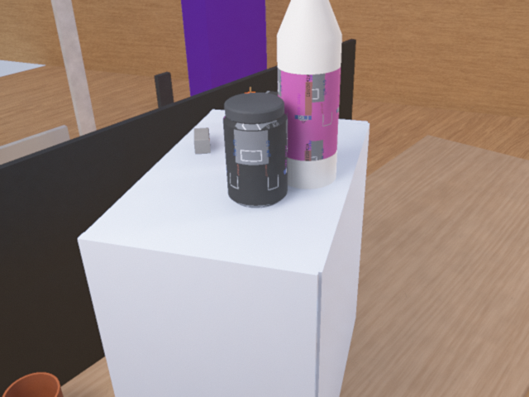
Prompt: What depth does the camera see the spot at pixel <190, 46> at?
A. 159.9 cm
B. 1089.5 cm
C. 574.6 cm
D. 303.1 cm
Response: D

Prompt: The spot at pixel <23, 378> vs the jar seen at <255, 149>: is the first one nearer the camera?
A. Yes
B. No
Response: B

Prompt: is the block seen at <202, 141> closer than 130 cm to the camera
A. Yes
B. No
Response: A

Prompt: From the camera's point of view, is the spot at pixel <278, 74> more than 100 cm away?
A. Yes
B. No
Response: B

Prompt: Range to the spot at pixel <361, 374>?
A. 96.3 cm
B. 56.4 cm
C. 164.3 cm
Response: A

